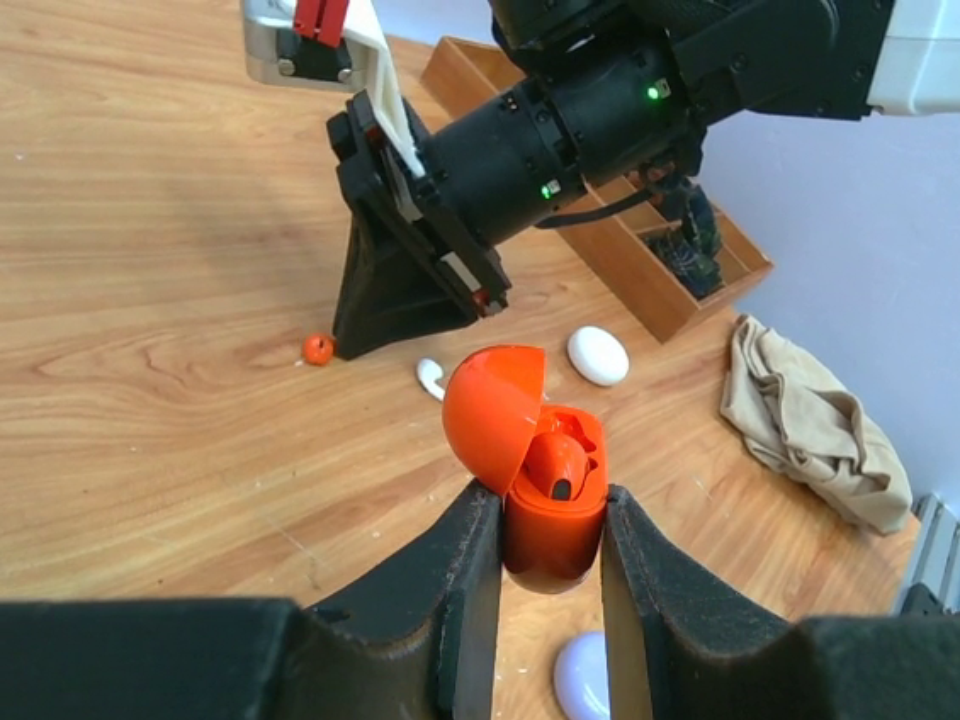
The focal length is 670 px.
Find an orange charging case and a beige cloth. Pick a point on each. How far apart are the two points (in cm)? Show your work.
Orange charging case: at (496, 415), depth ≈ 12.5 cm
Beige cloth: at (799, 416), depth ≈ 56.9 cm
Offset in the image plane ≈ 22.1 cm
Depth offset = 56.9 − 12.5 = 44.4 cm
Distance = √(offset in the image plane² + depth offset²) = √(22.1² + 44.4²) = 49.6 cm
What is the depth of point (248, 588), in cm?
26.0
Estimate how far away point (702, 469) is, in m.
0.505
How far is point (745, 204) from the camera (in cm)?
79.9
